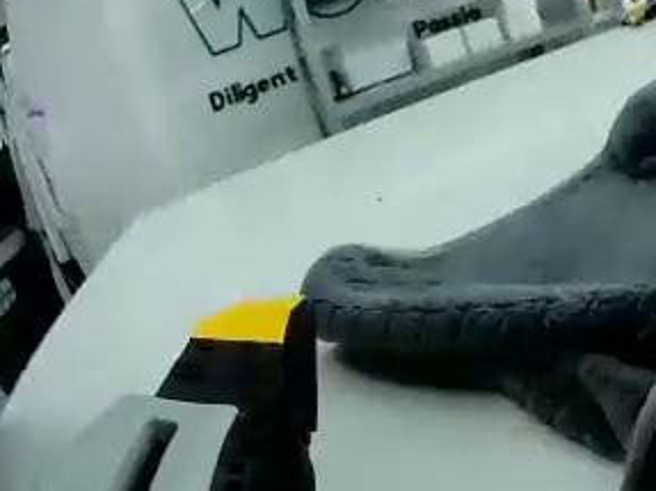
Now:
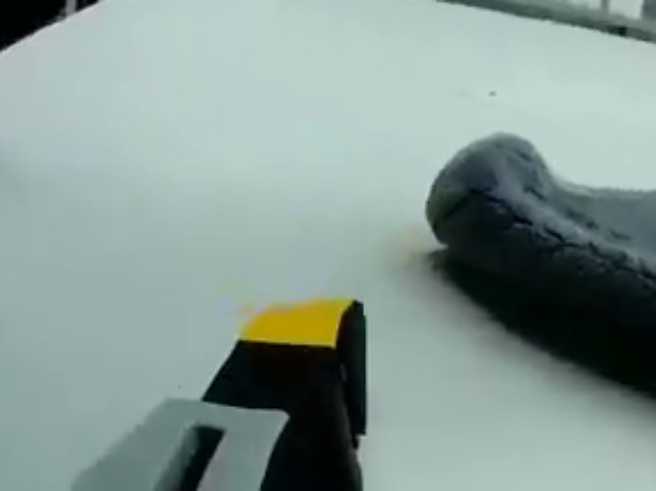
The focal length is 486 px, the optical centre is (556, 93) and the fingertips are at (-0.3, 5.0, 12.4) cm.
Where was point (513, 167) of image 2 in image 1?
[335, 272]
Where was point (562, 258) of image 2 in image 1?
[396, 324]
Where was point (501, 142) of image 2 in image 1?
[330, 255]
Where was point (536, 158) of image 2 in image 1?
[361, 254]
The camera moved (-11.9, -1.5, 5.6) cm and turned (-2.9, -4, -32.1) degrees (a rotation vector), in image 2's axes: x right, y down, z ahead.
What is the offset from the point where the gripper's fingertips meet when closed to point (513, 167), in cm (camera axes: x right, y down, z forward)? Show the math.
In image 1: (335, 272)
Lens distortion: too large to triangulate
Depth ≈ 19.4 cm
Right of the camera = (x - centre x) * depth / focal length = (513 - 556) * 19.4 / 486 = -1.7 cm
Down from the camera = (y - centre y) * depth / focal length = (167 - 93) * 19.4 / 486 = 3.0 cm
Offset = (right, down, depth) - fingertips = (-1.7, 3.0, 19.4) - (-0.3, 5.0, 12.4) = (-1.4, -2.0, 7.0) cm
Would the fingertips close on that exact spot? no
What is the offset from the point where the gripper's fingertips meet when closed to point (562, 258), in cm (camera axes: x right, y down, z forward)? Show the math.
In image 1: (396, 324)
Lens distortion: too large to triangulate
Depth ≈ 15.9 cm
Right of the camera ≈ 0.2 cm
Down from the camera ≈ 5.6 cm
Offset = (right, down, depth) - fingertips = (0.2, 5.6, 15.9) - (-0.3, 5.0, 12.4) = (0.5, 0.6, 3.5) cm
Would the fingertips close on that exact spot? no
